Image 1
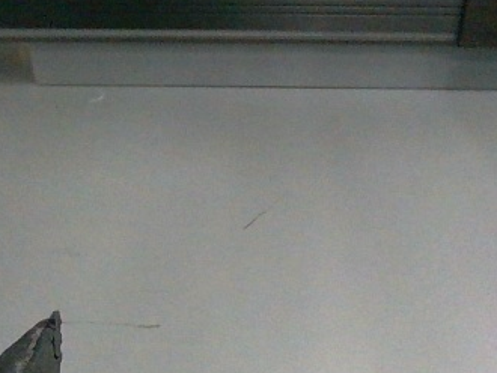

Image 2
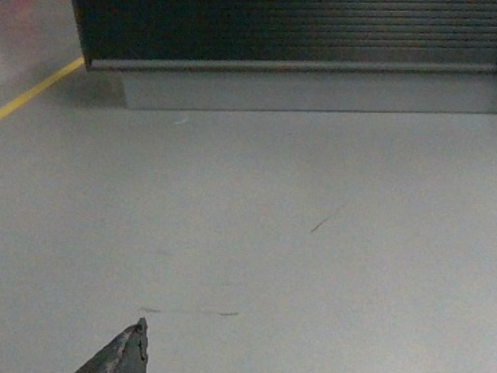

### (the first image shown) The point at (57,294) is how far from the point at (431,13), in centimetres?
122.2 cm

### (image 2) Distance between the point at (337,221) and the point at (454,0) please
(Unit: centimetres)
80.7 cm

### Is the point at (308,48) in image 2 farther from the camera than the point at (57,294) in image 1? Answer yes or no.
Yes

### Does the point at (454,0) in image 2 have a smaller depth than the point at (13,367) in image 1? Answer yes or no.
No

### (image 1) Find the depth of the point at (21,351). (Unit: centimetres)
8.9 cm

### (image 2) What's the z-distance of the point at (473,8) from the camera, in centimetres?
153.2 cm

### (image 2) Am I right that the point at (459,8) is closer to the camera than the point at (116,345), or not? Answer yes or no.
No

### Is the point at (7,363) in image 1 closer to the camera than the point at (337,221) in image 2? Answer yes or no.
Yes

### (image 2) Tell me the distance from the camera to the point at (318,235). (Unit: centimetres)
115.5 cm

